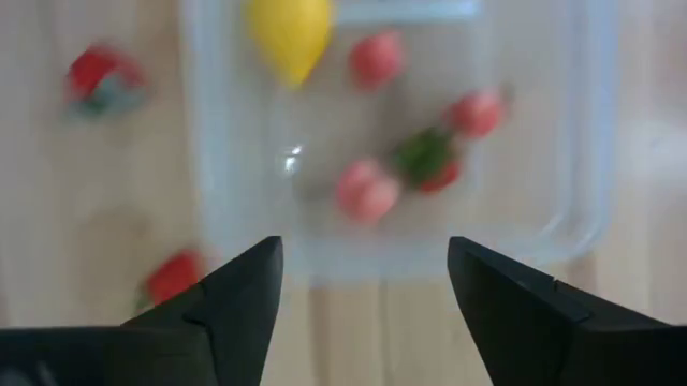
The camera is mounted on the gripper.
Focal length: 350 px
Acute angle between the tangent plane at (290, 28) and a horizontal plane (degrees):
28°
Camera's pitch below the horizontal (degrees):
86°
